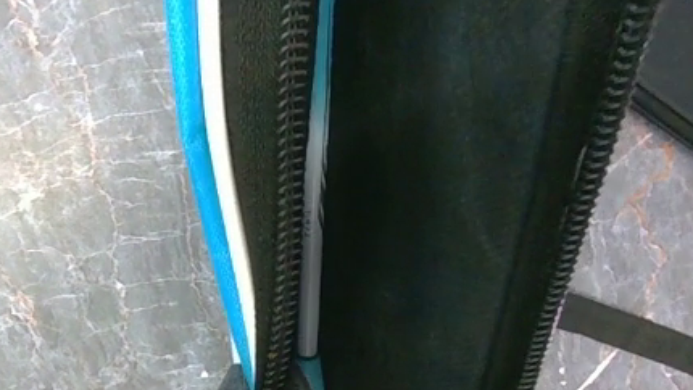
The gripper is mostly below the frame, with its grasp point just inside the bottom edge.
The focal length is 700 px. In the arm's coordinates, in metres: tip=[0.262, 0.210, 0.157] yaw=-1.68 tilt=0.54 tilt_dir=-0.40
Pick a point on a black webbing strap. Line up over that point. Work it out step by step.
Black webbing strap: pixel (589, 319)
Where the gripper would land: (209, 211)
Offset right in the image ≈ 0.179 m
Offset up in the image ≈ -0.060 m
Image right, in the arm's axes = (cos(yaw), sin(yaw)) = (cos(-1.68), sin(-1.68)) = (-0.109, -0.994)
Image up, in the arm's axes = (-sin(yaw), cos(yaw)) = (0.994, -0.109)
Move = offset right * image right + offset up * image up = 0.179 * (-0.109, -0.994) + (-0.060) * (0.994, -0.109) = (-0.079, -0.171) m
New position = tip + move = (0.262, 0.210) + (-0.079, -0.171) = (0.183, 0.039) m
Length of the move = sqrt((-0.079)^2 + (-0.171)^2) = 0.188 m
Already lined up (within 0.02 m)? 0.188 >= 0.02, so no
